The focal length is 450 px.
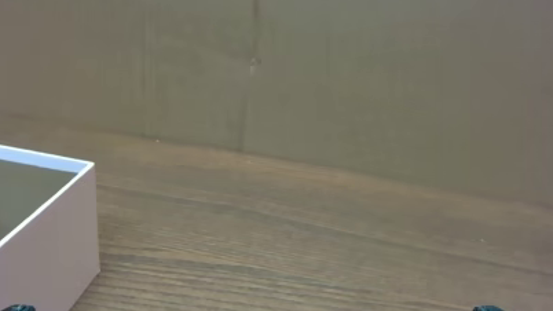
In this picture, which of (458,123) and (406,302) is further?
(458,123)

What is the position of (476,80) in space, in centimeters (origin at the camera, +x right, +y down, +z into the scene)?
(24.3, -9.1, 56.3)

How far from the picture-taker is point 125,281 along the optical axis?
366 mm

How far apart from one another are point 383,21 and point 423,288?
0.312 m

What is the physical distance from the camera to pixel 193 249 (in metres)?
0.420

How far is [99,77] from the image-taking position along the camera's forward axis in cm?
61.9

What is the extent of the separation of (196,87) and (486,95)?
371mm

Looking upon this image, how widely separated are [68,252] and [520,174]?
1.820ft

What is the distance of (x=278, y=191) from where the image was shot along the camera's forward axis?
550 mm

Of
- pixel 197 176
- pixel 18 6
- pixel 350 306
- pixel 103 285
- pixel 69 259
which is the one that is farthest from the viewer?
pixel 18 6

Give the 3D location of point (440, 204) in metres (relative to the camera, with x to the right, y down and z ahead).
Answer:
(0.207, 0.062, 0.579)

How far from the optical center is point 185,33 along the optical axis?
0.581 metres

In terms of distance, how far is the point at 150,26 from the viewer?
582mm

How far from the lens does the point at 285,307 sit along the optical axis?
1.206ft

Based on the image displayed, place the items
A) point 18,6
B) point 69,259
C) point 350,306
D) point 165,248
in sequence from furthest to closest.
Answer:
point 18,6
point 165,248
point 350,306
point 69,259

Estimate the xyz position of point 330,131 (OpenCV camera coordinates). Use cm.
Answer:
(7.2, -3.2, 61.1)

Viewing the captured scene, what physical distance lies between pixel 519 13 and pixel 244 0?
31.8cm

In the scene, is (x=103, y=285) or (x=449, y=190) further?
(x=449, y=190)

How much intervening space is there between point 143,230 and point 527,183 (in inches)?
19.46

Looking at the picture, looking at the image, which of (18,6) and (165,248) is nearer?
(165,248)

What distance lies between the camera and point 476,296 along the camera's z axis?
0.418 m

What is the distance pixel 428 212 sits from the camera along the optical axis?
0.555m

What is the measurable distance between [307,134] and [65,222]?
0.377m
